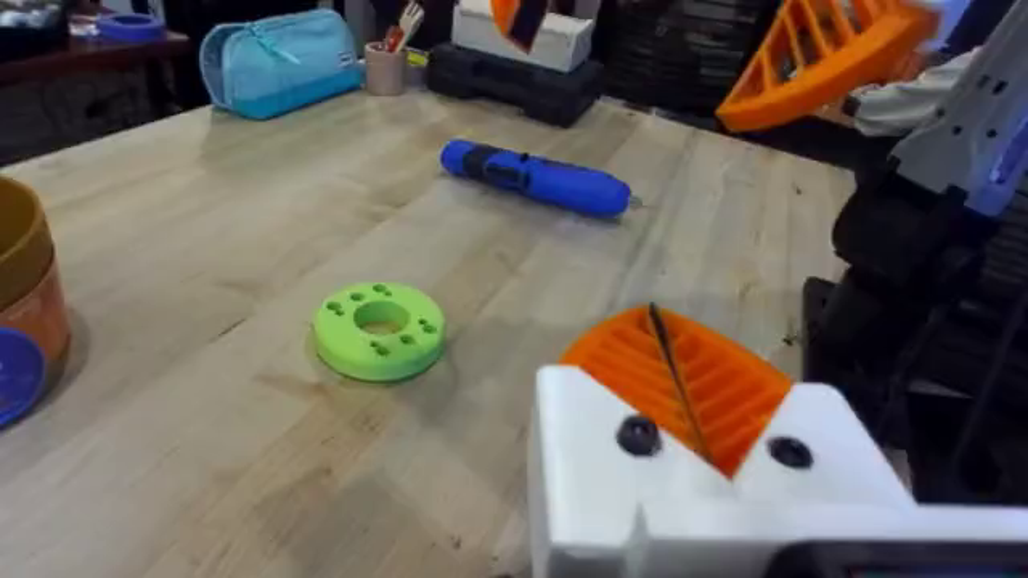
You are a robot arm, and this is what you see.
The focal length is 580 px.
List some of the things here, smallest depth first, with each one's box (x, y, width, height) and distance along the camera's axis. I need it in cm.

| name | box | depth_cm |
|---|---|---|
| green plastic ring | [313, 283, 132, 99] | 41.3 |
| blue electric screwdriver | [440, 140, 191, 78] | 58.8 |
| light blue pencil case | [199, 10, 164, 109] | 68.2 |
| beige pen cup | [365, 42, 41, 54] | 80.6 |
| black plastic case | [426, 43, 176, 84] | 81.3 |
| white box | [453, 0, 141, 72] | 81.5 |
| blue tape roll | [96, 14, 69, 28] | 137.7 |

